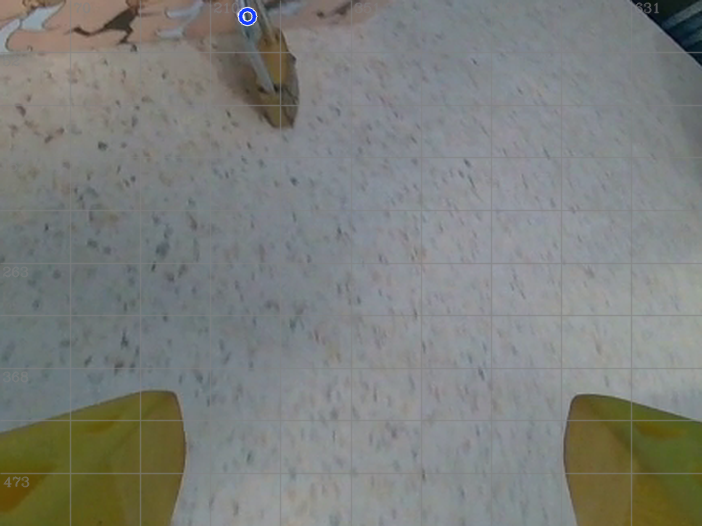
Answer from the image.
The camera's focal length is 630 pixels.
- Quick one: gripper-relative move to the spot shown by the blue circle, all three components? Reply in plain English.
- For the jaws to reach the spot shown by the blue circle, they need to travel 0.041 metres to the left, 0.033 metres up and 0.138 metres forward.
